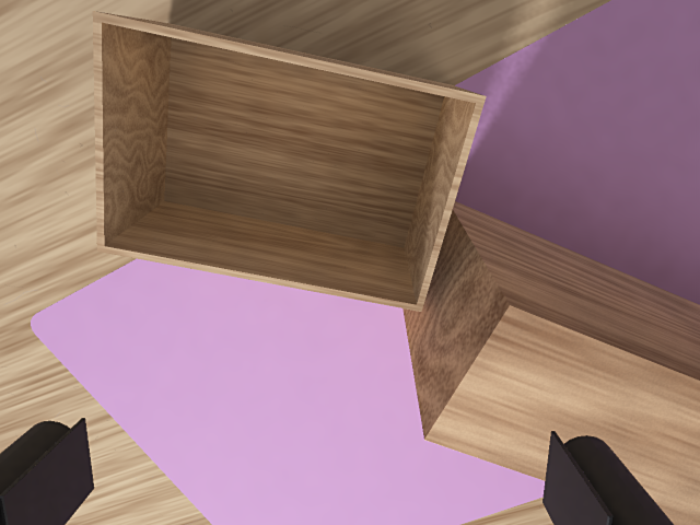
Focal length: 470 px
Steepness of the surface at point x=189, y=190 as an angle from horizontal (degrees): 0
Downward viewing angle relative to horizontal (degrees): 66
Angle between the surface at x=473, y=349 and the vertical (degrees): 0
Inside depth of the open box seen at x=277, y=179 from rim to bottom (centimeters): 6.7
